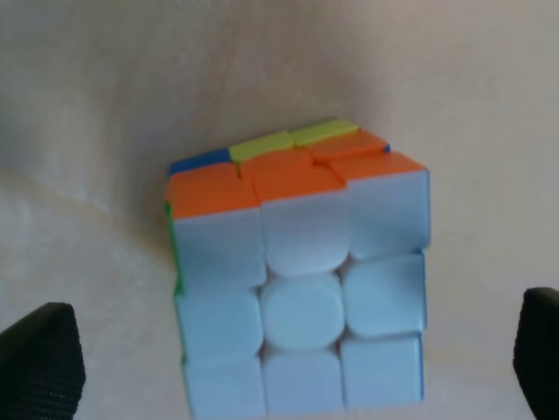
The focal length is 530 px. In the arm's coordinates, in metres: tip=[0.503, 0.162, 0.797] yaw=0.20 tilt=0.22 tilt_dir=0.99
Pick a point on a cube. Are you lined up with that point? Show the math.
Cube: at (301, 290)
Where the gripper would land: (298, 335)
Error right in the image ~ 0.000 m
Error up in the image ~ 0.013 m
Image right, in the arm's axes = (cos(yaw), sin(yaw)) = (cos(0.20), sin(0.20)) = (0.980, 0.199)
Image up, in the arm's axes = (-sin(yaw), cos(yaw)) = (-0.199, 0.980)
Move = error right * image right + error up * image up = 0.000 * (0.980, 0.199) + 0.013 * (-0.199, 0.980) = (-0.003, 0.013) m
Target = tip + move = (0.503, 0.162) + (-0.003, 0.013) = (0.500, 0.175) m
Distance to move = sqrt((-0.003)**2 + 0.013**2) = 0.013 m
Lined up (within 0.02 m)? 0.013 < 0.02, so yes
